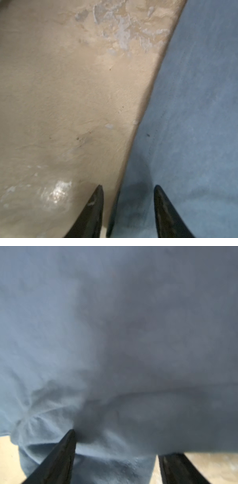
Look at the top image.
Compute the depth of the cloth @ (x=234, y=123) in camera coordinates. Use cm. Just the number.

10.6

Tell me if the point at (x=92, y=127) is beyond 4.4 centimetres from the camera. Yes or no?

yes

What is the depth value of the point at (x=14, y=56) (cm)? Just the number.

9.4

